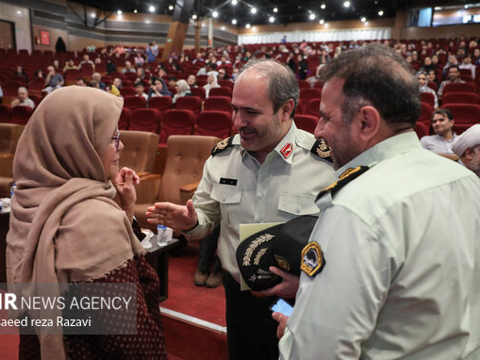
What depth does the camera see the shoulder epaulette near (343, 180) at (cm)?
Roughly 95.2 centimeters.
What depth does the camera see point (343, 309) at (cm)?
Roughly 88.9 centimeters.
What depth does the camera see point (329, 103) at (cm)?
Roughly 103.4 centimeters.
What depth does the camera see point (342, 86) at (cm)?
Roughly 101.1 centimeters.
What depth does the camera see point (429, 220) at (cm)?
Roughly 90.1 centimeters.
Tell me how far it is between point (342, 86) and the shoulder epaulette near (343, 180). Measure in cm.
Estimated: 20.5 centimeters.
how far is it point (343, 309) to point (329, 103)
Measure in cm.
About 42.7 centimeters, straight-line.
